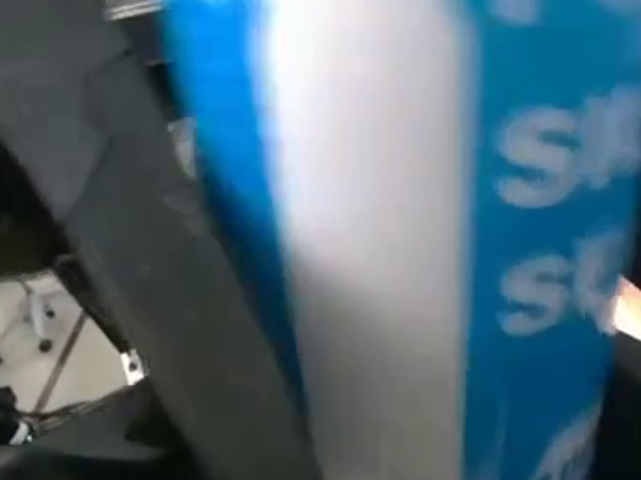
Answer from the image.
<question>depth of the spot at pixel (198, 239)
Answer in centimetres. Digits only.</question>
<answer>5.8</answer>
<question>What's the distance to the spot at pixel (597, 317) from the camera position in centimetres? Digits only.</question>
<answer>6.4</answer>
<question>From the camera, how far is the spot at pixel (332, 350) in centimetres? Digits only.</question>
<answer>6.4</answer>
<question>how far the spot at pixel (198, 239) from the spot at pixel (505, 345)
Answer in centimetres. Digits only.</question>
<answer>3.2</answer>
